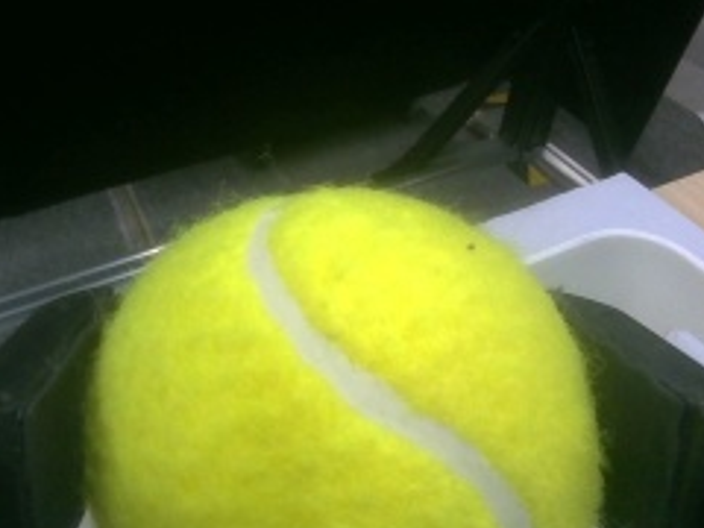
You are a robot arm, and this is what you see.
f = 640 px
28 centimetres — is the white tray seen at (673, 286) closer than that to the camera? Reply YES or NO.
YES
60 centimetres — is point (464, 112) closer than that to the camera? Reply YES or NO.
NO
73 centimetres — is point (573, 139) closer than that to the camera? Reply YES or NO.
NO
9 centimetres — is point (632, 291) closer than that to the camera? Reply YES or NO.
NO
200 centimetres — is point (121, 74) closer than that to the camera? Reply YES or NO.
YES
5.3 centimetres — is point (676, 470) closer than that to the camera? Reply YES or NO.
NO
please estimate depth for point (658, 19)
Its depth is about 120.6 centimetres.
